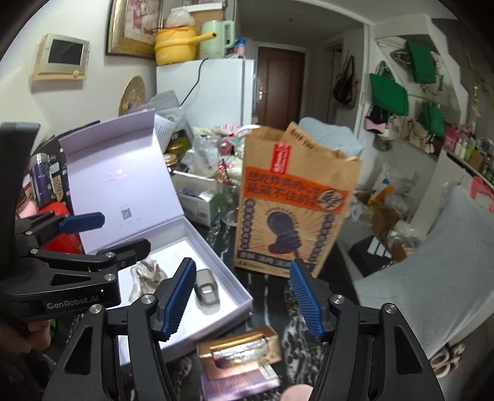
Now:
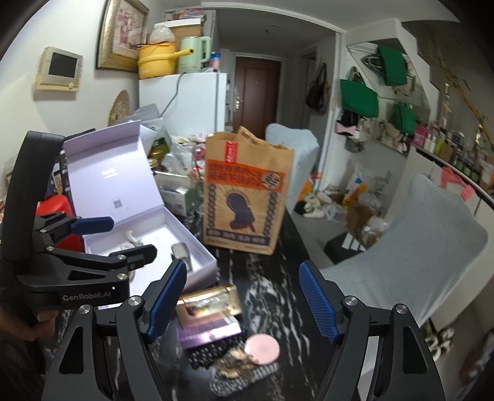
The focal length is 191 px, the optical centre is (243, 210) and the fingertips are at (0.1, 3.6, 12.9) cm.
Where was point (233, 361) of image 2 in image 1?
out of view
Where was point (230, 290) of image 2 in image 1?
[269, 339]
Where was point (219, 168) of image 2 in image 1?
[262, 179]
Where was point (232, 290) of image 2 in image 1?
[272, 339]
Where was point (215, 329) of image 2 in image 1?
[249, 385]
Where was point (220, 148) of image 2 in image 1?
[265, 153]
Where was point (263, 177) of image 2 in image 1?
[321, 196]
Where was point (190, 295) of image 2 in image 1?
[220, 342]
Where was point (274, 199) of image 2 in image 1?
[330, 222]
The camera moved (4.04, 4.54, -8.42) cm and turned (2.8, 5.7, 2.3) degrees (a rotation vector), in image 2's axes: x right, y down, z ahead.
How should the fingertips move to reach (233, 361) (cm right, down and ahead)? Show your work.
Same point in image 1: out of view, so can't triangulate
Depth ≈ 19.1 cm
Right of the camera ≈ -1.3 cm
Down from the camera ≈ 19.7 cm
Offset = (right, down, depth) − fingertips = (-1.3, 19.7, 19.1) − (0.1, 3.6, 12.9) = (-1.4, 16.1, 6.2) cm
Between the fingers? no
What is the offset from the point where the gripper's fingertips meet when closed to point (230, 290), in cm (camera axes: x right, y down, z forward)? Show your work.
Same point in image 1: (269, 339)
Lens distortion: too large to triangulate
Depth ≈ 27.2 cm
Right of the camera ≈ -2.0 cm
Down from the camera ≈ 12.2 cm
Offset = (right, down, depth) − fingertips = (-2.0, 12.2, 27.2) − (0.1, 3.6, 12.9) = (-2.1, 8.6, 14.3) cm
Between the fingers? no
